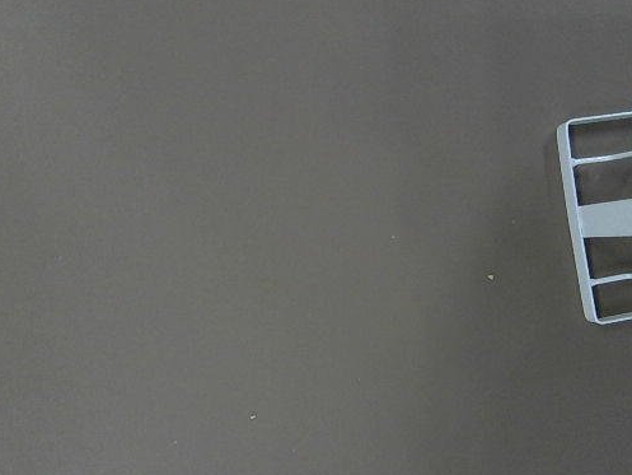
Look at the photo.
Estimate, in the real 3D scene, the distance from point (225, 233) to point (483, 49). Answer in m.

0.222

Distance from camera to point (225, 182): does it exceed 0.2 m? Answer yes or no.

yes

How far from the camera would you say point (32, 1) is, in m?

0.407

